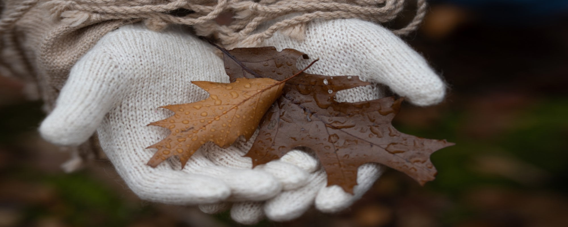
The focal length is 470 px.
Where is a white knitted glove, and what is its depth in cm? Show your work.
Position in the image: (135, 103)
Edge pixels: (78, 63), (269, 197)
Apparent size = √((269 − 78)² + (197 − 63)²) = 233 px
Physical size ≈ 14.7 cm
Depth = focal length × physical size ÷ apparent size = 470 × 14.7 ÷ 233 = 29.7 cm
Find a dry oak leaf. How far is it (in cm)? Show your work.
Position in the image: (330, 122)
Edge pixels: (226, 71), (434, 174)
Apparent size = √((434 − 226)² + (174 − 71)²) = 232 px
Physical size ≈ 15.0 cm
Depth = focal length × physical size ÷ apparent size = 470 × 15.0 ÷ 232 = 30.4 cm
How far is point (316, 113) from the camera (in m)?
0.310
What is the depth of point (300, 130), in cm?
30.8
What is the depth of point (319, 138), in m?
0.304
